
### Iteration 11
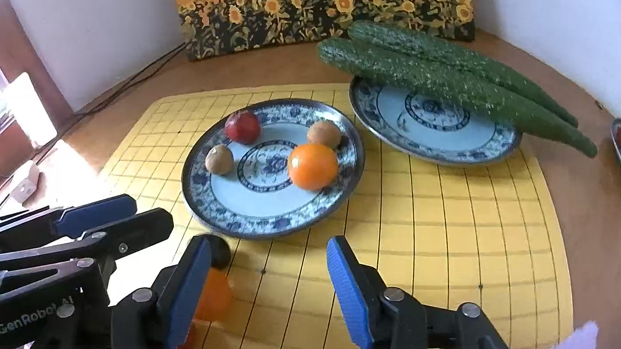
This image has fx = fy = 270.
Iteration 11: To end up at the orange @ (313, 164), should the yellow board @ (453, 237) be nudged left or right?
Left.


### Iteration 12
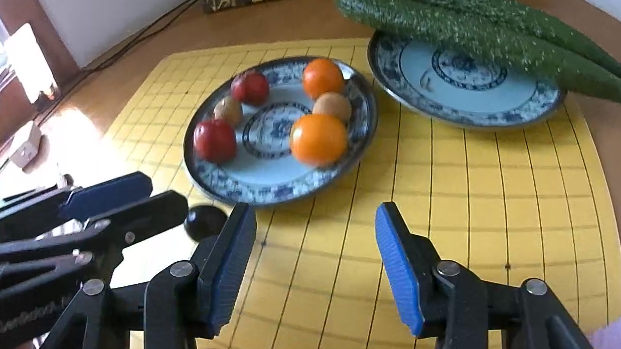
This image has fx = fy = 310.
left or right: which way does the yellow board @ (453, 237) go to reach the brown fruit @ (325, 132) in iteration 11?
Left.

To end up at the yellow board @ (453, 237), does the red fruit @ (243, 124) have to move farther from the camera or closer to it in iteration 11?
Closer.

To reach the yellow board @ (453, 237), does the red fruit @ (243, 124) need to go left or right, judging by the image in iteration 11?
Right.

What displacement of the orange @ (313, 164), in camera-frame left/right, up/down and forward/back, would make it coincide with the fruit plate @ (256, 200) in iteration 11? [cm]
3.8 cm left, 2.6 cm down, 2.8 cm forward.

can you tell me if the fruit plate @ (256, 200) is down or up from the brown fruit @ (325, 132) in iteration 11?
Down.

